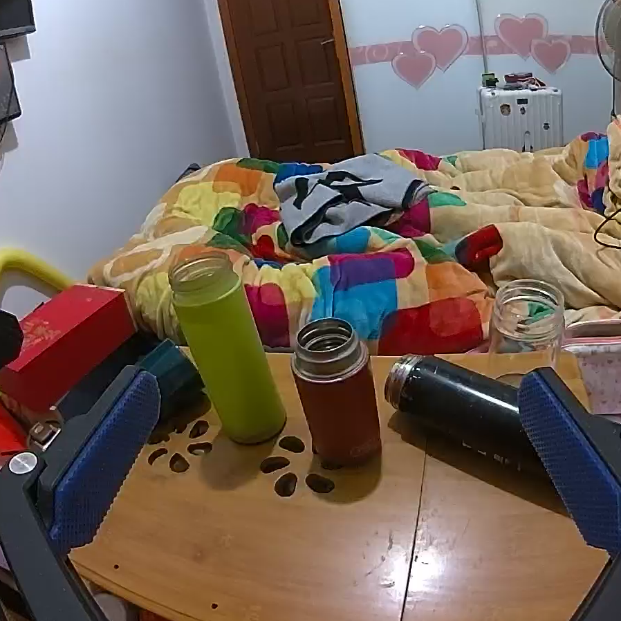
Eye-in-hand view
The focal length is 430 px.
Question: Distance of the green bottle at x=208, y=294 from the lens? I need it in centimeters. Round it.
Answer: 32 cm

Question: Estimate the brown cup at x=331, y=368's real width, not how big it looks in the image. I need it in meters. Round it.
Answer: 0.06 m

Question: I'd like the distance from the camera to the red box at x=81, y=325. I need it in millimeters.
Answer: 626 mm

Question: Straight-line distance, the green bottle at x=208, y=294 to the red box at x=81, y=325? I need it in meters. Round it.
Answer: 0.46 m

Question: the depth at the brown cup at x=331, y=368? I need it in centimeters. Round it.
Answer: 30 cm

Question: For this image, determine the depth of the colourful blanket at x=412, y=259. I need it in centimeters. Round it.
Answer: 72 cm

